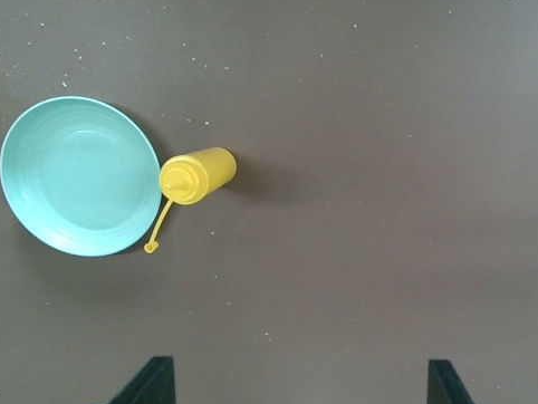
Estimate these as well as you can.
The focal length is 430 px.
Question: What's the lateral misalignment of the yellow squeeze bottle relative to the jaws? Roughly is fine.
Answer: left by 5 inches

Question: How far ahead of your fingertips is the yellow squeeze bottle, counting only the way the gripper faces? Roughly is fine.
Answer: 10 inches

